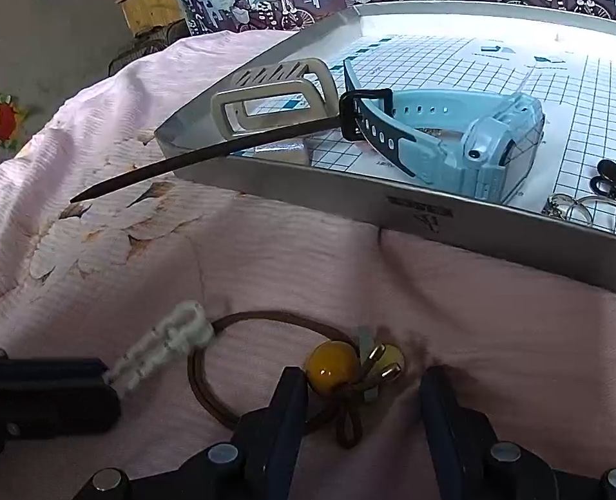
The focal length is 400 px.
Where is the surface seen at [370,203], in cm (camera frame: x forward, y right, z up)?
(14.6, 2.3, 1.8)

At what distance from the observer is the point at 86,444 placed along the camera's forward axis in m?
0.12

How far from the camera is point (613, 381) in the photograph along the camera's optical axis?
3.13 inches

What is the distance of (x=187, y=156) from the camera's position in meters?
0.17

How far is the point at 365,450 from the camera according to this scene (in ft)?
0.31

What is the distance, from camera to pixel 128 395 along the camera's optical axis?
130 millimetres

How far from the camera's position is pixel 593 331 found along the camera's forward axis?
92mm

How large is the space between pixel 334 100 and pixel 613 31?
0.24 meters

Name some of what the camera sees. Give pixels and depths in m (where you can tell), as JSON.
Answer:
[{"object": "yellow bead", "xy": [332, 368], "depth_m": 0.107}, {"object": "brown hair tie", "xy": [269, 329]}, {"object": "beige band", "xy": [269, 98]}, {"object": "blue watch", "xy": [469, 133], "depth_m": 0.119}, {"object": "pink bedspread", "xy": [598, 410], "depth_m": 0.077}]

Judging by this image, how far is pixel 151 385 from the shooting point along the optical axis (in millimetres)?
131

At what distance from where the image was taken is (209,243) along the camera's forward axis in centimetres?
18.3

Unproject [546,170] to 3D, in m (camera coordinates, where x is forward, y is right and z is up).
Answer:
(0.147, 0.102, 0.037)

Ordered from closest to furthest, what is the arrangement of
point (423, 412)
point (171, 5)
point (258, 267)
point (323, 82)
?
point (423, 412)
point (258, 267)
point (323, 82)
point (171, 5)

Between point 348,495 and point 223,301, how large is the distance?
89 mm

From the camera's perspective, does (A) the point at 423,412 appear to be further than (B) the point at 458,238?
No

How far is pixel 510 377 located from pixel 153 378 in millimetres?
120

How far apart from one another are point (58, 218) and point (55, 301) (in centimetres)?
9.5
